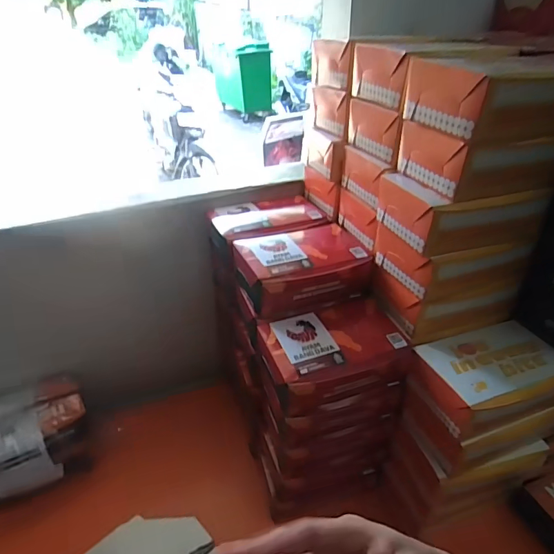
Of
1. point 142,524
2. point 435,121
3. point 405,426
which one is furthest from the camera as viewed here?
point 142,524

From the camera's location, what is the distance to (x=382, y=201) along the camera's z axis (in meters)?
0.552

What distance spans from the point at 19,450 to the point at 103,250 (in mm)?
329

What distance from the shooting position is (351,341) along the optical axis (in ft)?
1.776

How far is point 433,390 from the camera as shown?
507 millimetres

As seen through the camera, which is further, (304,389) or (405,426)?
(405,426)

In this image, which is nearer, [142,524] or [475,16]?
[142,524]

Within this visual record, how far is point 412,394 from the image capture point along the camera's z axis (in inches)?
21.78

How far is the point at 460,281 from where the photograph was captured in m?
0.579

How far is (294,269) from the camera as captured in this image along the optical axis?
0.576 metres

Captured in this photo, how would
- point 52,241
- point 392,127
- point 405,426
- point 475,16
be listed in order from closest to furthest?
point 392,127 < point 405,426 < point 52,241 < point 475,16

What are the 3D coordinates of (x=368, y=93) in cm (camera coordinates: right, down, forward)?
(12.0, -23.6, 56.5)

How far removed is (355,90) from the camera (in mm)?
588

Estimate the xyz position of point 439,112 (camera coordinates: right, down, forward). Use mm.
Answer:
(170, -169, 444)

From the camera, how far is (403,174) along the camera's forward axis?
52.8 cm

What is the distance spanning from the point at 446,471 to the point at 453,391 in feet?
0.404

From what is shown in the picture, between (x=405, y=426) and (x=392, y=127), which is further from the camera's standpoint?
(x=405, y=426)

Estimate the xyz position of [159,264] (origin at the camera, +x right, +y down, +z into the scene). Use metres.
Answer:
(-0.204, -0.019, 0.784)

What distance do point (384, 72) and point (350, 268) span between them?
24.4cm

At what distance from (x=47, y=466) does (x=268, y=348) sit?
0.442 metres

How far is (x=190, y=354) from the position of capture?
0.796 metres

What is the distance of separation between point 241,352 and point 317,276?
8.60 inches

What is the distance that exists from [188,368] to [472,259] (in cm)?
51.8
